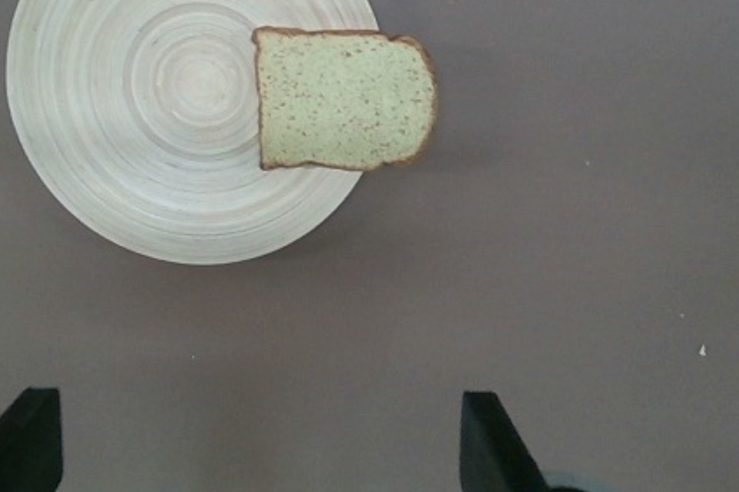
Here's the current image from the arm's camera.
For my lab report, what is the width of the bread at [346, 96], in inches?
about 5.4 inches

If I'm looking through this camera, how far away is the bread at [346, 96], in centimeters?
about 52.1 centimeters

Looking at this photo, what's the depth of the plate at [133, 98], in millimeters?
about 558 millimeters

